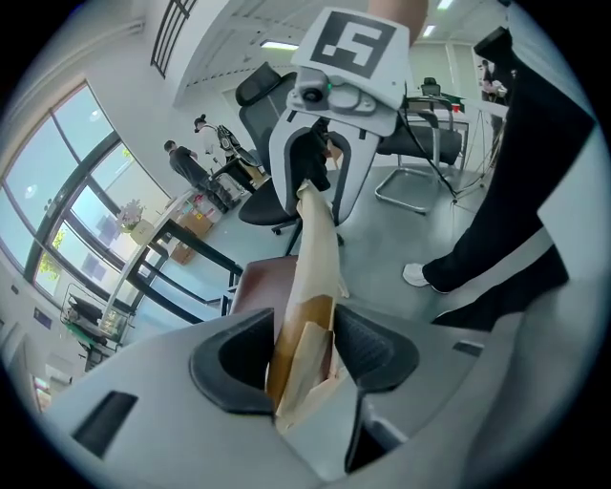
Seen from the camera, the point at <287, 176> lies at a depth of 14.7 cm.
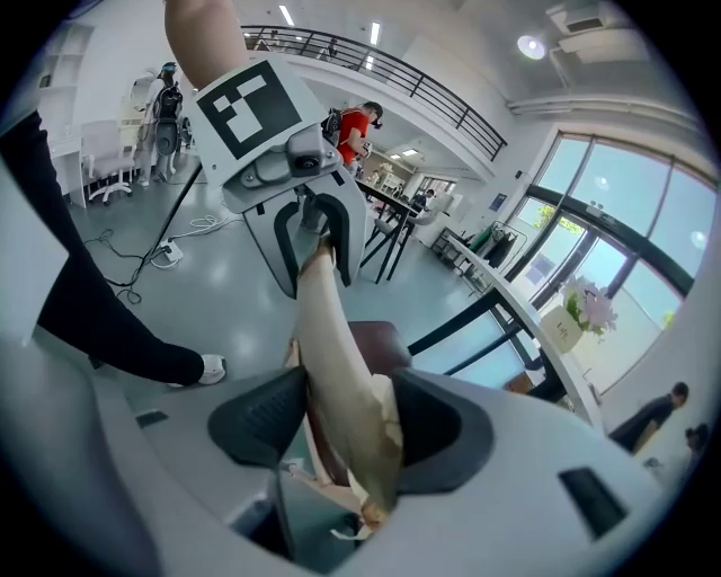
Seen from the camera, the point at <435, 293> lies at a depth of 207.8 cm.
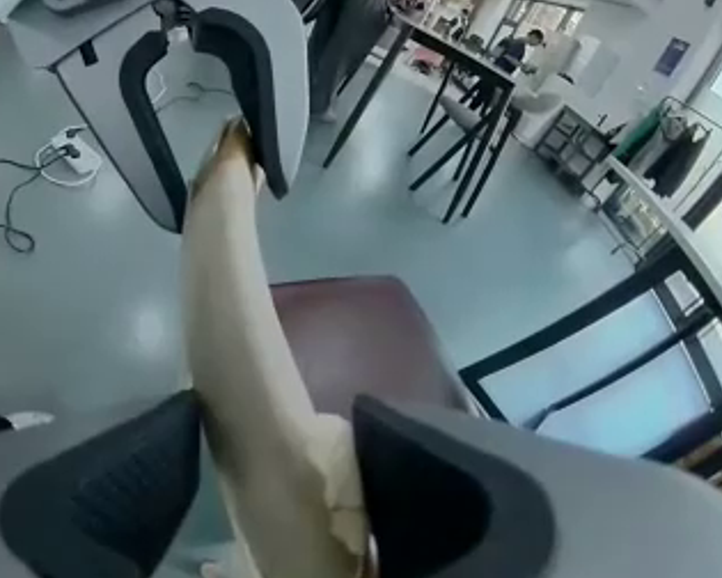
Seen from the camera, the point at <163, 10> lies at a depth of 9.3 cm.
